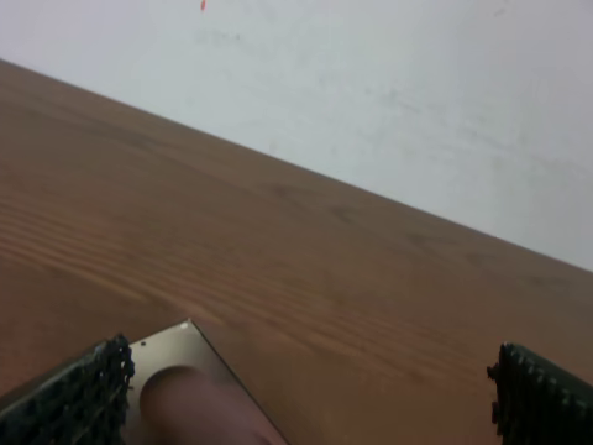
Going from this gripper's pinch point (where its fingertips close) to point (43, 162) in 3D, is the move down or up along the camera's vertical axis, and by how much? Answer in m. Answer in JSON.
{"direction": "up", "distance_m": 0.095}

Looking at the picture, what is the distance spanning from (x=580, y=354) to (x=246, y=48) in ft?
1.85

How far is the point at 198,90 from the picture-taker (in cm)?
56.9

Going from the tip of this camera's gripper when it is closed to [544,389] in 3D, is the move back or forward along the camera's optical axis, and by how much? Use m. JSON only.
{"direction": "back", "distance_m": 0.024}

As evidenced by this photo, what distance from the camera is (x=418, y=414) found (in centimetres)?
30.6

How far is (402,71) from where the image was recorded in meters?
0.54

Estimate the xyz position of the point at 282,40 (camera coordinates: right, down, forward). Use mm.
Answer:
(-18, -239, 528)

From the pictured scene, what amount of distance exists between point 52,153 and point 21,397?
1.432 feet

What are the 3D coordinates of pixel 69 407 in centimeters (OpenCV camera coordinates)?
(-4.1, 3.3, 7.5)

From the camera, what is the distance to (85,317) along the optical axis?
0.946ft

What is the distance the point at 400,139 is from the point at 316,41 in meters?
0.18

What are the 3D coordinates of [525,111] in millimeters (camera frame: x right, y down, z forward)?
(327, -158, 550)

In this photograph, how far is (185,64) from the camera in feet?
1.81

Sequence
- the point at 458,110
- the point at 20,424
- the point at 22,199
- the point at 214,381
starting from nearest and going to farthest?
the point at 20,424 → the point at 214,381 → the point at 22,199 → the point at 458,110

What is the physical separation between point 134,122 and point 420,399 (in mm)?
487

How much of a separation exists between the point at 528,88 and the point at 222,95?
0.42 metres

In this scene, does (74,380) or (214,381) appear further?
(214,381)

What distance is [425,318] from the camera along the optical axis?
41.2 cm

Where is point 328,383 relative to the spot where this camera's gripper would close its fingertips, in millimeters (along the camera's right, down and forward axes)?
(19, 89, 210)

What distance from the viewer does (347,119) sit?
575 mm

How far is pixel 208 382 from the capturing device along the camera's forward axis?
26.3cm

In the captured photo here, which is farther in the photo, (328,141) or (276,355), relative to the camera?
(328,141)

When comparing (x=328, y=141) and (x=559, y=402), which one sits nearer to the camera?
(x=559, y=402)

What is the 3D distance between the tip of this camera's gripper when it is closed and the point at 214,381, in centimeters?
19.3

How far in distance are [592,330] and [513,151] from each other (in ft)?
0.89

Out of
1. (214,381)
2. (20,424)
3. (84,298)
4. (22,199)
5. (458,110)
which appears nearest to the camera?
(20,424)

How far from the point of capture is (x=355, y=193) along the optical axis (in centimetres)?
61.4
